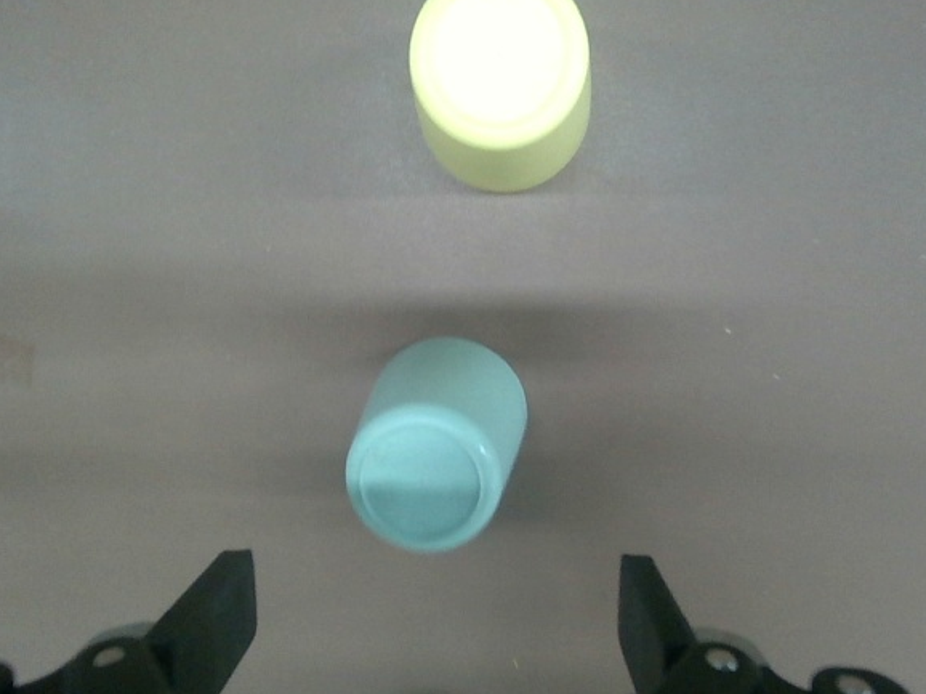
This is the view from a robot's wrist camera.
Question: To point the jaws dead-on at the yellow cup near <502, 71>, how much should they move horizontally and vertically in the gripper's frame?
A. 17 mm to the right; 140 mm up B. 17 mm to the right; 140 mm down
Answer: A.

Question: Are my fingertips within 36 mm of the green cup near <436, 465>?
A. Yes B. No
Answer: B.

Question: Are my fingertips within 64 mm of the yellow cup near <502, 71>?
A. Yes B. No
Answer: B.

